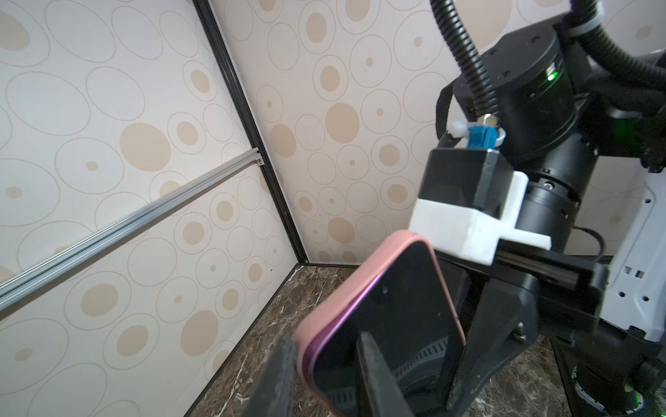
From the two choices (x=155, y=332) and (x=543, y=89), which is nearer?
(x=543, y=89)

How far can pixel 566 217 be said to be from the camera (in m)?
0.173

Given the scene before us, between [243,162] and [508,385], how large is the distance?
80.3cm

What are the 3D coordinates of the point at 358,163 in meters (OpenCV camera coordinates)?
(0.073, -0.127, 0.736)

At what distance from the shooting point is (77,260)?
0.435 metres

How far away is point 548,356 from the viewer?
0.456 meters

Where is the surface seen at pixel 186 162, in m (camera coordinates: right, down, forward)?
(-0.395, -0.116, 0.647)

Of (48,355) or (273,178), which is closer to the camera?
(48,355)

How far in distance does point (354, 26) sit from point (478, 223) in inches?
24.77

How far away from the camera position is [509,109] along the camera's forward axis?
0.510 feet

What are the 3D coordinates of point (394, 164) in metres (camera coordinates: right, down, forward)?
(0.172, -0.115, 0.692)

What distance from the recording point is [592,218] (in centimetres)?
56.4

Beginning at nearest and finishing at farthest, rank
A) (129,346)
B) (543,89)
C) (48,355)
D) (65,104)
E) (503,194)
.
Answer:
(503,194) → (543,89) → (48,355) → (65,104) → (129,346)

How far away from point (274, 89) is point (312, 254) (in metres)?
0.587

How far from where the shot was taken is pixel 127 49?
540mm

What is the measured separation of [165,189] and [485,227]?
0.689 metres

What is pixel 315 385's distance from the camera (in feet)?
0.283

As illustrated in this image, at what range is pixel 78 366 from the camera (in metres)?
0.448

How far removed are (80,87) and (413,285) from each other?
0.694 m

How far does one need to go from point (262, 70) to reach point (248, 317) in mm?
718

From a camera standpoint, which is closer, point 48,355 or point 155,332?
point 48,355

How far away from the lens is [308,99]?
710 mm

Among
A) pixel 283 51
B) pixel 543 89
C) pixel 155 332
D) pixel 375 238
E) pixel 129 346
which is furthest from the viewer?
pixel 375 238
